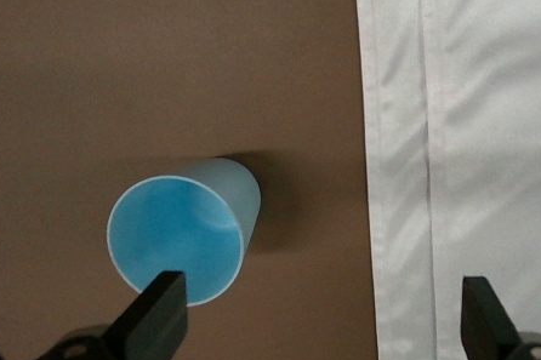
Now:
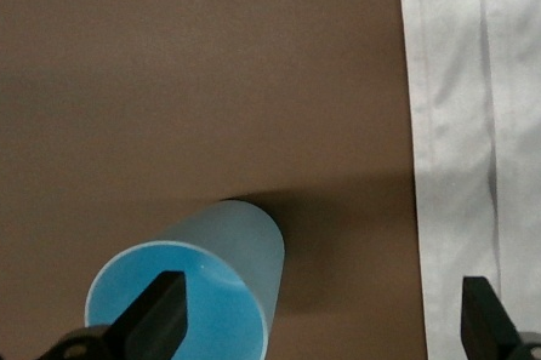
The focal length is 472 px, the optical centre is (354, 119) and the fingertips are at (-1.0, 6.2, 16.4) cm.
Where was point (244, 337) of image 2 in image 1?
[227, 256]
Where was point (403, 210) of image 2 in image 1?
[356, 168]
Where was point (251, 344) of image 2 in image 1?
[232, 260]
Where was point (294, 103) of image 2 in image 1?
[271, 81]
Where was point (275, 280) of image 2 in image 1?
[253, 217]
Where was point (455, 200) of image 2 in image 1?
[397, 161]
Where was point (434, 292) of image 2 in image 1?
[380, 236]
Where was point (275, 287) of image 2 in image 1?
[251, 219]
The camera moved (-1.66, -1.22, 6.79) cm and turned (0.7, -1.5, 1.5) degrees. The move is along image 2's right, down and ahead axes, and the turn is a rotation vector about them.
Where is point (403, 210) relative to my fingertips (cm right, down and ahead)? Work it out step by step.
Same point in image 1: (356, 168)
Lens distortion: small
Without the rotation = (356, 168) rotated by (-0.7, 1.5, -1.5) degrees = (370, 174)
Parallax in y = 174 - 210 = -36 px
Pixels from centre = 174 - 119 = 55 px
Depth = (focal length * move down - pixels from centre * move ahead) / parallax = (472 * (-1.22) - 55 * 6.79) / (-36) = (-575.84 - 373.45) / (-36) = -949.29 / (-36) = 26.4 cm
Right of the camera = (x - centre x) * depth / focal length = (403 - 354) * 26.4 / 472 = 2.7 cm
Down from the camera = (y - centre y) * depth / focal length = (210 - 119) * 26.4 / 472 = 5.1 cm
From the fingertips = (right, down, depth) - fingertips = (2.7, 5.1, 26.4) - (-1.0, 6.2, 16.4) = (3.7, -1.1, 10.0) cm
Between the fingers? no
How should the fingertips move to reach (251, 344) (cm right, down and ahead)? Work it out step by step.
Same point in image 1: (232, 260)
Lens distortion: small
Without the rotation = (232, 260) rotated by (-0.7, 1.5, -1.5) degrees = (248, 268)
Parallax in y = 268 - 344 = -76 px
Pixels from centre = 268 - 119 = 149 px
Depth = (focal length * move down - pixels from centre * move ahead) / parallax = (472 * (-1.22) - 149 * 6.79) / (-76) = (-575.84 - 1011.71) / (-76) = -1587.55 / (-76) = 20.9 cm
Right of the camera = (x - centre x) * depth / focal length = (251 - 354) * 20.9 / 472 = -4.6 cm
Down from the camera = (y - centre y) * depth / focal length = (344 - 119) * 20.9 / 472 = 10.0 cm
From the fingertips = (right, down, depth) - fingertips = (-4.6, 10.0, 20.9) - (-1.0, 6.2, 16.4) = (-3.6, 3.8, 4.5) cm
Between the fingers? no
